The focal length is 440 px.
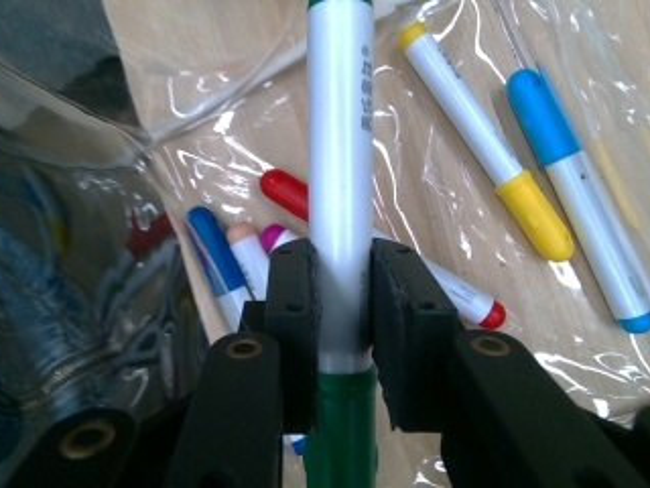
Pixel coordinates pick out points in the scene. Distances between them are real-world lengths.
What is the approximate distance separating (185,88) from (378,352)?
0.630 ft

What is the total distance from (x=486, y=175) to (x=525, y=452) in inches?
7.46

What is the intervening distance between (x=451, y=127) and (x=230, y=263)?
0.131m

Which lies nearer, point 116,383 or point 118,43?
point 118,43

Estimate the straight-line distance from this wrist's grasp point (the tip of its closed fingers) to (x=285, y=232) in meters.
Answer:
0.113

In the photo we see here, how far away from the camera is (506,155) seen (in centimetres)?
21.2

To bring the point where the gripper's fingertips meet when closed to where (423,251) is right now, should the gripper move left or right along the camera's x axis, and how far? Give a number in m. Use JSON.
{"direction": "right", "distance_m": 0.047}

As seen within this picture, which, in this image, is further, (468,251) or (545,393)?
(468,251)

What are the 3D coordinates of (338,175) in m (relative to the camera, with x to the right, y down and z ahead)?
(0.003, -0.016, 0.107)

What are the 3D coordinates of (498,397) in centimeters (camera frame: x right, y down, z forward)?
(2.5, 2.2, 6.4)

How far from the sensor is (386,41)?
0.228m

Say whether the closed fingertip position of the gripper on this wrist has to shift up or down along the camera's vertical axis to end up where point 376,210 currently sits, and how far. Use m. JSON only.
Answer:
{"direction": "up", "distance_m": 0.024}

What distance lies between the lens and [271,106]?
231 millimetres

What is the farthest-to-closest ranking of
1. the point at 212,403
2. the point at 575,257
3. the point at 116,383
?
the point at 116,383 > the point at 575,257 > the point at 212,403

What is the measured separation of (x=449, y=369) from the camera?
3.09 inches

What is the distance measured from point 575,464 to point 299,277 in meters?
0.056

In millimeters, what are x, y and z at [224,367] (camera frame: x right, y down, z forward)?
(-16, 20, 70)

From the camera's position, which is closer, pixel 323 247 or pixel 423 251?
pixel 323 247

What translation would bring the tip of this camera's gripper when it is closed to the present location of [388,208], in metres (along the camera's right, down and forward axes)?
(0.029, -0.025, 0.115)

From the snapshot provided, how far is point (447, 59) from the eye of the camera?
215mm

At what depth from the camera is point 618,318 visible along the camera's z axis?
0.700 feet

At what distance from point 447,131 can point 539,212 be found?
0.059 m

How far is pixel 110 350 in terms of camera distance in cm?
26.6

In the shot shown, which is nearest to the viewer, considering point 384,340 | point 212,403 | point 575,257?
point 212,403

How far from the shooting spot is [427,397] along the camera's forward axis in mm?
83

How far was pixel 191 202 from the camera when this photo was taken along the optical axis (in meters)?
0.233

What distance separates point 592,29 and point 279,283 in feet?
0.742
